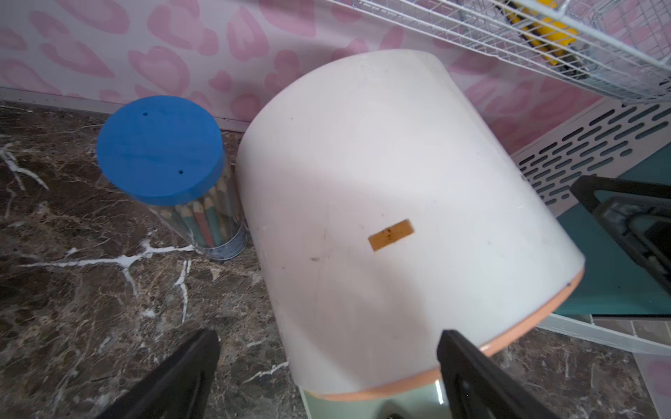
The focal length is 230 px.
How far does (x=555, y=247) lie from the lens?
0.411 feet

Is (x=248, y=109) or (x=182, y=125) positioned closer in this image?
(x=182, y=125)

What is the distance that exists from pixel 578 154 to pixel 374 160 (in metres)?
0.381

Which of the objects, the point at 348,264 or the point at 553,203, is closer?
the point at 348,264

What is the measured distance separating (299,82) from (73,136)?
0.377m

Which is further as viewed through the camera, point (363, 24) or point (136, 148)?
point (363, 24)

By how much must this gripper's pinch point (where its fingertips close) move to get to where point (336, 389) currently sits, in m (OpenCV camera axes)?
(0.004, 0.039, 0.029)

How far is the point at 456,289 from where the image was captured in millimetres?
113

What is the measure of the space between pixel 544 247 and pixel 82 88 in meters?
0.519

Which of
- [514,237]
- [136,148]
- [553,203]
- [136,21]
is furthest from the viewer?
[553,203]

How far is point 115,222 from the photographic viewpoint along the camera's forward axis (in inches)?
11.94

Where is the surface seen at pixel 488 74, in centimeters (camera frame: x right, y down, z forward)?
(23.7, -18.6, 34.6)

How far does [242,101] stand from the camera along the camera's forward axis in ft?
1.164

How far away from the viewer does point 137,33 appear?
269 mm

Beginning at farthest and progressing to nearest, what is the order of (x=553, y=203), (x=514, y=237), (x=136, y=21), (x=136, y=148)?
1. (x=553, y=203)
2. (x=136, y=21)
3. (x=136, y=148)
4. (x=514, y=237)

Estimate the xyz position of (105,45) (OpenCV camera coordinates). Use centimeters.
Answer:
(-26.3, -18.2, 27.7)

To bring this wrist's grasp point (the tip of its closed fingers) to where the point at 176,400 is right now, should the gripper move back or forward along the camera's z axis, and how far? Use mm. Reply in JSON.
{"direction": "back", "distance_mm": 23}

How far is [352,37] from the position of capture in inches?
11.33

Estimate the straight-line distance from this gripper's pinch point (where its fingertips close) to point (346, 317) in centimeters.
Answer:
3.1

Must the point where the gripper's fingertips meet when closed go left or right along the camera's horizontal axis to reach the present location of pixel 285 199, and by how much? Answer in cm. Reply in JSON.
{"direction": "left", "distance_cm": 2.7}

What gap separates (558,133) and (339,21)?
36.5 cm

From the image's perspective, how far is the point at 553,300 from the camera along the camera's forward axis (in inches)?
4.51

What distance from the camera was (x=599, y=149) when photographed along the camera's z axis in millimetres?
307

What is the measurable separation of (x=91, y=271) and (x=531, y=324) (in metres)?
0.415

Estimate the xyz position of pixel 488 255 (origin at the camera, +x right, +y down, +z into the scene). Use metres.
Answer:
(0.080, 0.022, 0.116)

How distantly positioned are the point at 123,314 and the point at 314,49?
1.237 ft

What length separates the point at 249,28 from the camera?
0.272 metres
